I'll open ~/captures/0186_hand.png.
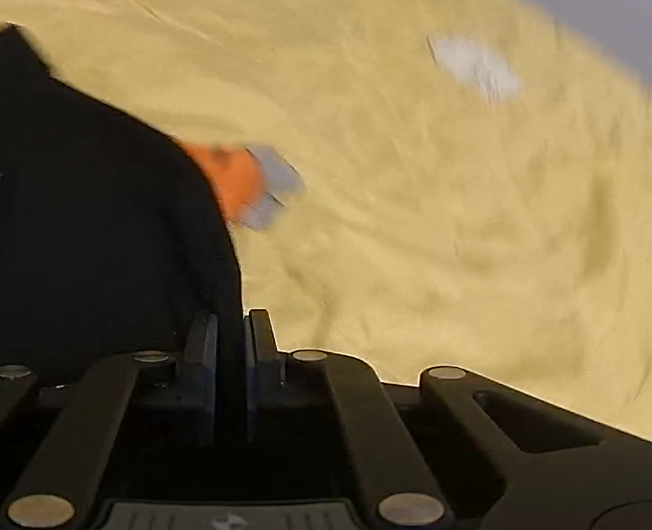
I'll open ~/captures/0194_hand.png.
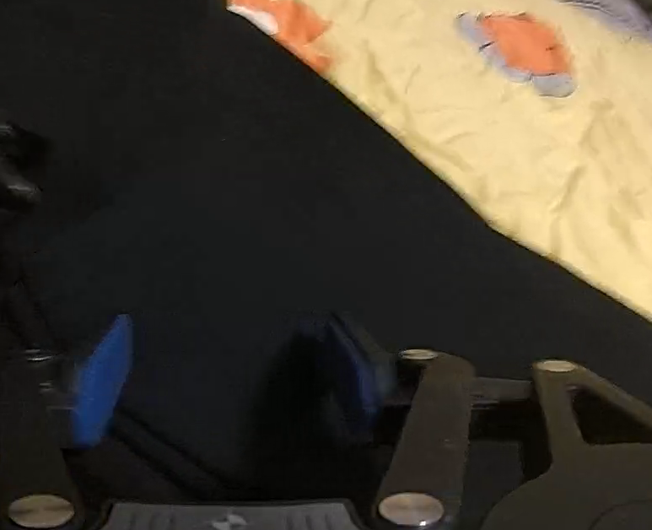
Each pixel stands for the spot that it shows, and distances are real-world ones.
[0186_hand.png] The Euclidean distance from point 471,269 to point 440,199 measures 0.04 meters.
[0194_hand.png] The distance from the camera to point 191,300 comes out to 0.17 meters.
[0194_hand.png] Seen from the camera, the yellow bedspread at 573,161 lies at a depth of 0.35 meters.
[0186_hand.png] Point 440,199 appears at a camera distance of 0.26 meters.
